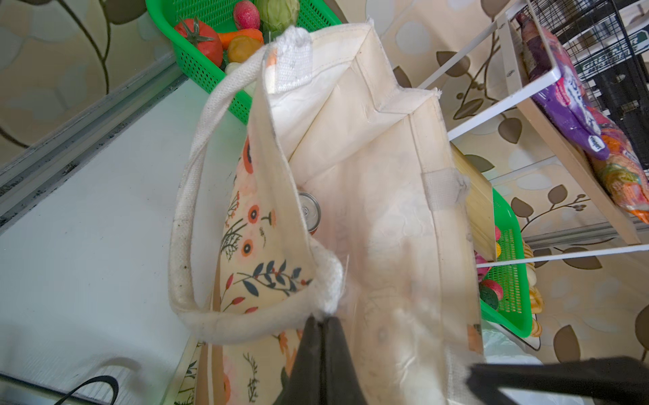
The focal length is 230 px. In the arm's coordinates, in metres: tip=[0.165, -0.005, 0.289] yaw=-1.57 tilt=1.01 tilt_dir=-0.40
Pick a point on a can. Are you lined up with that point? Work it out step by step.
Can: at (312, 213)
Spot straight below the gripper: (214, 319)
Gap right in the image ≈ 0.086 m
Gap up in the image ≈ 0.125 m
Image right, in the arm's axes = (cos(yaw), sin(yaw)) = (cos(-1.57), sin(-1.57)) = (0.001, -1.000)
Image up, in the arm's axes = (-sin(yaw), cos(yaw)) = (1.000, 0.001)
Move = gap right × image right + gap up × image up = 0.086 × (0.001, -1.000) + 0.125 × (1.000, 0.001) = (0.125, -0.086) m
New position = tip + move = (0.165, -0.005) + (0.125, -0.086) = (0.290, -0.091) m
Distance to move = √(0.125² + (-0.086)²) = 0.152 m
Lined up (within 0.02 m)? 0.152 ≥ 0.02, so no
